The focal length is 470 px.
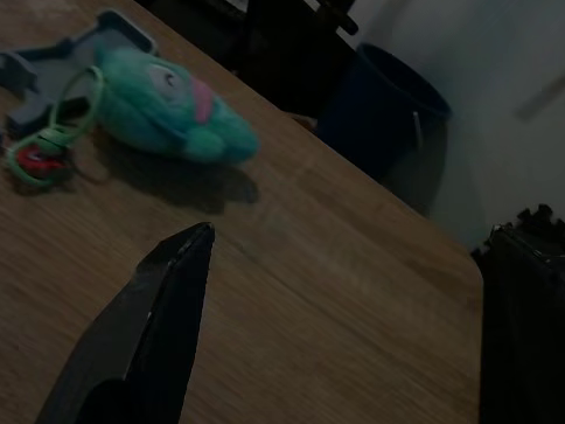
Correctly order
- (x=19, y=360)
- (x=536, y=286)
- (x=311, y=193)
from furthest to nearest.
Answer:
(x=311, y=193), (x=19, y=360), (x=536, y=286)

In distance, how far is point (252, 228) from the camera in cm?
28.5

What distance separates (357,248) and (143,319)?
262 millimetres

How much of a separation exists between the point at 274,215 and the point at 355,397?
12.1 cm

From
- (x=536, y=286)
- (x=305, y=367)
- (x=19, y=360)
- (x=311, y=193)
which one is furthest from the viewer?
(x=311, y=193)

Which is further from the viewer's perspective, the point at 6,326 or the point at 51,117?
the point at 51,117

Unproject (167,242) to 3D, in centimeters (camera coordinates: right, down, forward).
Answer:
(-2.4, 0.6, 9.9)

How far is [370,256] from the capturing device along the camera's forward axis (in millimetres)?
327

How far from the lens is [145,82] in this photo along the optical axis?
245 millimetres

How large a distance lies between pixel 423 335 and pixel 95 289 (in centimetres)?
19.4

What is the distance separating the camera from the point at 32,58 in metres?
0.279

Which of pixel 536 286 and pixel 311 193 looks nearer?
pixel 536 286

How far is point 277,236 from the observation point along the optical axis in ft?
0.954

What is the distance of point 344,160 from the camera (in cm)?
40.7

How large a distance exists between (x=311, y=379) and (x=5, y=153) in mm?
183

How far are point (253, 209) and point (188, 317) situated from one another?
8.22 inches

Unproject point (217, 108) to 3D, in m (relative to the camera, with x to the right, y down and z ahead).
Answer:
(-0.038, -0.061, 0.275)

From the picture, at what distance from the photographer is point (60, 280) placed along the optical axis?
203mm

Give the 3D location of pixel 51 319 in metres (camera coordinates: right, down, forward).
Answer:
(-0.090, 0.042, 0.191)

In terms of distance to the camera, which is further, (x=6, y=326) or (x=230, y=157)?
(x=230, y=157)

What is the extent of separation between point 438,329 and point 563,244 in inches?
31.56

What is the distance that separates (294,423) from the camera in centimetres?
20.9

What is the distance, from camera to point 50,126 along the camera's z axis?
245 millimetres
